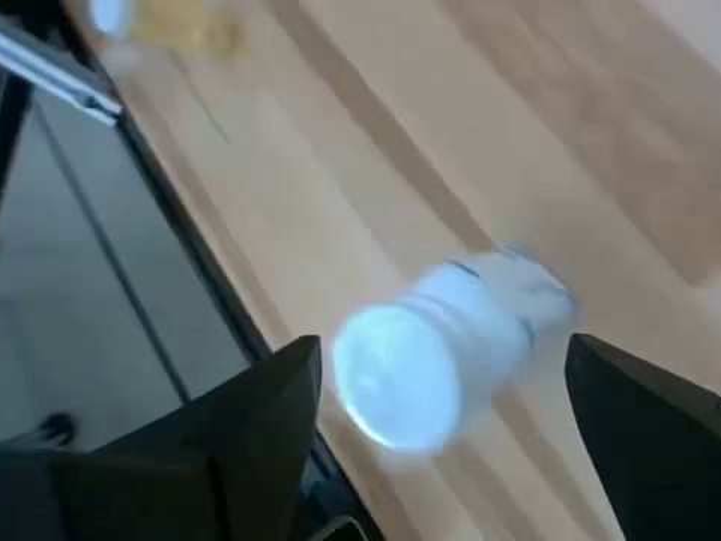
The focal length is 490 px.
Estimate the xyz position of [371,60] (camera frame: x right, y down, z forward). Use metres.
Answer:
(0.005, -0.091, 0.211)

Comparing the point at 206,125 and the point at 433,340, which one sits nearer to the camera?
the point at 433,340

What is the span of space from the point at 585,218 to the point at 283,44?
6.66 inches

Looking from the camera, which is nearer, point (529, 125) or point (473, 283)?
point (473, 283)

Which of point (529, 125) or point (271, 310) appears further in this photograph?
point (271, 310)

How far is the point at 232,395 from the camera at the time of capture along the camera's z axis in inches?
2.99

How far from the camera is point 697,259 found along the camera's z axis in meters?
0.143

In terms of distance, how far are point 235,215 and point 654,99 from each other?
0.705 feet

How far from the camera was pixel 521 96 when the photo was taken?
6.79 inches

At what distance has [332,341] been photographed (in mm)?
247

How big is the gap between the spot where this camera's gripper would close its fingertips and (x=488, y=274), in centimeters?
4.0

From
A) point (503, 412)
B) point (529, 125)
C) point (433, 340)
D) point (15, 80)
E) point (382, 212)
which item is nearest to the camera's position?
point (433, 340)

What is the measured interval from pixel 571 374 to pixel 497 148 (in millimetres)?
108

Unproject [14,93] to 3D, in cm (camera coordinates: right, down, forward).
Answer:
(-27.8, -14.2, 41.3)

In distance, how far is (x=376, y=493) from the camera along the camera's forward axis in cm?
24.2

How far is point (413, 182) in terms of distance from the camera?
20.6 centimetres

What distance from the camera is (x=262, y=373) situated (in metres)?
0.085

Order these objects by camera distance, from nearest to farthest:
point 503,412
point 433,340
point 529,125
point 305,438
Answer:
point 305,438 → point 433,340 → point 529,125 → point 503,412

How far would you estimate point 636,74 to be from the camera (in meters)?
0.148

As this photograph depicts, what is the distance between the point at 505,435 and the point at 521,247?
0.077 meters

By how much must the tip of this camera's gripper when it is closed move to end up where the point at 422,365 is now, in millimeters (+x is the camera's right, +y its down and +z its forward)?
(-5, 4, 8)

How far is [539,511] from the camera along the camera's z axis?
188 mm

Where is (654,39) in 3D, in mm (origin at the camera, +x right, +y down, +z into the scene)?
(92, -72, 144)

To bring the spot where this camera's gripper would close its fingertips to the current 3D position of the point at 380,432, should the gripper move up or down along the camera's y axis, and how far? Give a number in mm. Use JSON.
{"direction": "down", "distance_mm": 22}

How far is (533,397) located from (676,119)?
0.358ft

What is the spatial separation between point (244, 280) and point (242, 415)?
0.221m

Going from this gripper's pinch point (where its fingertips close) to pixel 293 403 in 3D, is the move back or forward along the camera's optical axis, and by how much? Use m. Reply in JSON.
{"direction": "back", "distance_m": 0.022}
